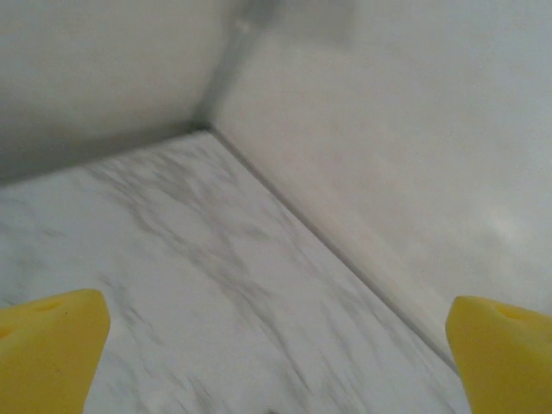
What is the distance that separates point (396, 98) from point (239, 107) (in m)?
0.280

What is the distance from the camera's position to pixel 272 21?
538 millimetres

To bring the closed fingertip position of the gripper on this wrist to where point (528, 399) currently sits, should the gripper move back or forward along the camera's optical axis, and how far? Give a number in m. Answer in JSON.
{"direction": "back", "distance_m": 0.028}

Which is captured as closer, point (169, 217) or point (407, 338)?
point (169, 217)

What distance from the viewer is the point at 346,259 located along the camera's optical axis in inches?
23.90

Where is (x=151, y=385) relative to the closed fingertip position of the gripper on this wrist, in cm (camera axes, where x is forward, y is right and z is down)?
(22.0, -11.7, 14.0)

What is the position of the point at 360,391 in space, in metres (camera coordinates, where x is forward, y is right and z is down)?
(0.437, 0.112, 0.242)

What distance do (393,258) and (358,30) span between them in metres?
0.360

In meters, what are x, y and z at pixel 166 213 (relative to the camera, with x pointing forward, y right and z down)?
(0.458, -0.147, 0.011)

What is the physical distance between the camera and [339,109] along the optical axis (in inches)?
20.93

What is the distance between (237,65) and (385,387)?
56.1 cm

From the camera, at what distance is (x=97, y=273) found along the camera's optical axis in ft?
1.167

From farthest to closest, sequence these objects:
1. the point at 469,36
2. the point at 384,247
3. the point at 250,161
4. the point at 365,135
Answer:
the point at 250,161
the point at 384,247
the point at 365,135
the point at 469,36

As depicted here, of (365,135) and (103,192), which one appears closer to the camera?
(103,192)

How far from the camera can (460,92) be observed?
17.36 inches

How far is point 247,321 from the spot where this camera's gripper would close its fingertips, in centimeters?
34.3

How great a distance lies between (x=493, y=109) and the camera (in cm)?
42.8

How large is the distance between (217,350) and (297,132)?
14.51 inches

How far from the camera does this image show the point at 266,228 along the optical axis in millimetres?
547

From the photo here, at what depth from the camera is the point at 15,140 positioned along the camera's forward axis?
39.0 centimetres

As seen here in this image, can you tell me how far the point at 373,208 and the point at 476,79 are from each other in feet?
0.757

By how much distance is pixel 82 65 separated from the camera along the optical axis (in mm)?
384

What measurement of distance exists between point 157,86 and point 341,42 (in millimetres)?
284

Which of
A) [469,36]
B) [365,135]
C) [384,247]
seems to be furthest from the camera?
[384,247]

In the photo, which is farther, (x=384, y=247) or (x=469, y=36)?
(x=384, y=247)

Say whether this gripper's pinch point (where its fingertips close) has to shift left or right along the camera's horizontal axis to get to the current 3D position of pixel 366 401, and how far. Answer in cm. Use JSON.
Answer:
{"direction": "right", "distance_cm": 11.8}

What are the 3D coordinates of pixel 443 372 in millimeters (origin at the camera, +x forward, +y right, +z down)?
(548, 277, 273)
